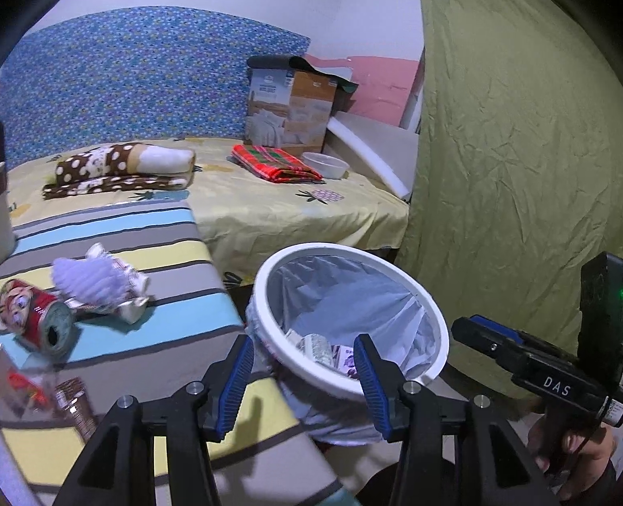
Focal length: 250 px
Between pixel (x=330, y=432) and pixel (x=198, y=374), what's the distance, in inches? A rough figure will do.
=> 6
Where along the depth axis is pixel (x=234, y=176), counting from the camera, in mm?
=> 796
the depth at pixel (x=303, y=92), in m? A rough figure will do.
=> 1.02
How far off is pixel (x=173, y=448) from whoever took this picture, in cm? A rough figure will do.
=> 4
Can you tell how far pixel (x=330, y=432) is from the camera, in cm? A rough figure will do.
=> 22
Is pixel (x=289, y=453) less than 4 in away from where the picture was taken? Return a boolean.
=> false
